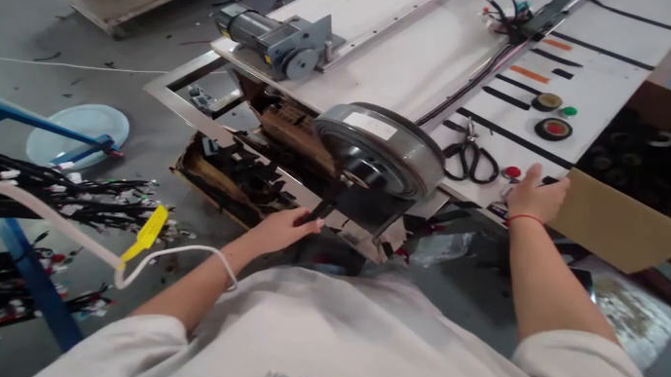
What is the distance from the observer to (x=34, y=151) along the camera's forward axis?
5.411ft

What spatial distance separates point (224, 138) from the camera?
61.1 cm

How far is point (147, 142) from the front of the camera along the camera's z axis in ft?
5.459

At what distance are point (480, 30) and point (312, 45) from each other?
16.78 inches

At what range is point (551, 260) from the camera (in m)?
0.419

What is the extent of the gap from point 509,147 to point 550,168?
85 millimetres

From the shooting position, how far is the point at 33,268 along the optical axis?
85.0 cm

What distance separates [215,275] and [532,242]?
0.415 metres

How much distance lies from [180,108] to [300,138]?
32.1cm

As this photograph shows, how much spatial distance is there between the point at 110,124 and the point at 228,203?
1067mm

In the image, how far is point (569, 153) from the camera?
0.587 m

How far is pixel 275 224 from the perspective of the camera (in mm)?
487

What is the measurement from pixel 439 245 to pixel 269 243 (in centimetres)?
105.5

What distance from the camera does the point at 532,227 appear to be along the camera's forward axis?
47.5cm

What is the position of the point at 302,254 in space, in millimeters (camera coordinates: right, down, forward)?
(-129, 316, 1301)

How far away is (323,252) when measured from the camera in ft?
4.570

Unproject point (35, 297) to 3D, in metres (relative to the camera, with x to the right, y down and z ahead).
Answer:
(-0.737, 0.337, 0.843)

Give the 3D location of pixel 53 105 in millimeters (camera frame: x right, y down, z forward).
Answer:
(-1672, -636, 1680)
